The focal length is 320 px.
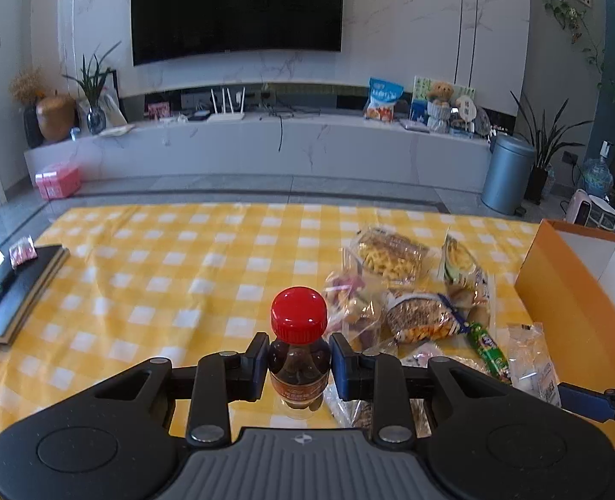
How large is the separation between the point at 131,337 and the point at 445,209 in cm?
149.2

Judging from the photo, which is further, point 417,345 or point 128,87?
point 128,87

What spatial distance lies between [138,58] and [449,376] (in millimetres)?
2076

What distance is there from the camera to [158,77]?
1.612 metres

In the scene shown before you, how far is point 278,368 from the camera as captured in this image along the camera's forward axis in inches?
5.10

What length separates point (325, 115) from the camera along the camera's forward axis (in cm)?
168.8

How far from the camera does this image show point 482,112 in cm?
159.8

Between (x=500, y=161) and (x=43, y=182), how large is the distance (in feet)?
8.779

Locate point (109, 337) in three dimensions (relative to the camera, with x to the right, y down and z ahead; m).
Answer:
(-0.225, 0.097, 0.303)

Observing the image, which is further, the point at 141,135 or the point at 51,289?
the point at 141,135

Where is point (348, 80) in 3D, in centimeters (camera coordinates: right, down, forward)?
(23.2, -96.4, 162.2)

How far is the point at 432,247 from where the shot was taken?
0.476 metres

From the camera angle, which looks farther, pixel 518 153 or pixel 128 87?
pixel 128 87

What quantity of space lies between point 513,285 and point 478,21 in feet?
5.914

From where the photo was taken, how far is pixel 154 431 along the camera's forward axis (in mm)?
55

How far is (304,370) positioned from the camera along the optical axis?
12.7cm

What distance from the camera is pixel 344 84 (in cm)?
163.6

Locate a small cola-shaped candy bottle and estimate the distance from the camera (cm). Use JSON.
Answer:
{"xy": [300, 360], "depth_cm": 12.4}

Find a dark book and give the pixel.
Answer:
(10,296)
